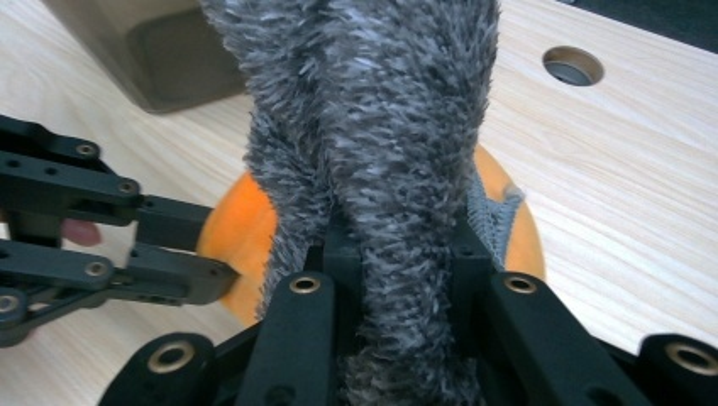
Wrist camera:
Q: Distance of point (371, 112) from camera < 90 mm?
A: Yep
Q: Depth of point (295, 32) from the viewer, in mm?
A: 79 mm
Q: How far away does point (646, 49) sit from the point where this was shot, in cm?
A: 32 cm
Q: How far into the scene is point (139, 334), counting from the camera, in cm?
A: 20 cm
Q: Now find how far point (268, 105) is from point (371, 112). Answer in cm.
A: 3 cm
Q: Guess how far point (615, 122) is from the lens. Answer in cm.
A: 27 cm
